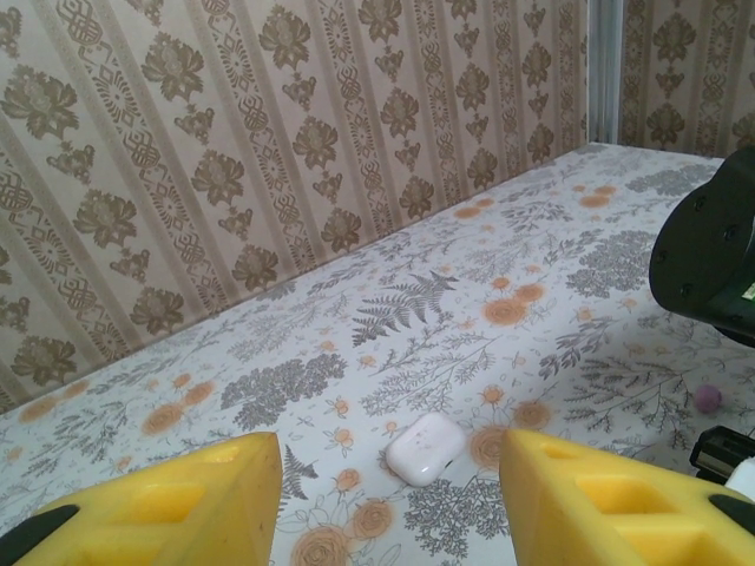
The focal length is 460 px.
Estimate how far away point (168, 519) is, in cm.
6.8
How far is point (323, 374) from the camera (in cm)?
46.5
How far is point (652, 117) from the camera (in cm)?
81.3
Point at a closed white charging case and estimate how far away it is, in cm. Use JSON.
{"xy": [427, 446], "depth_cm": 33.9}
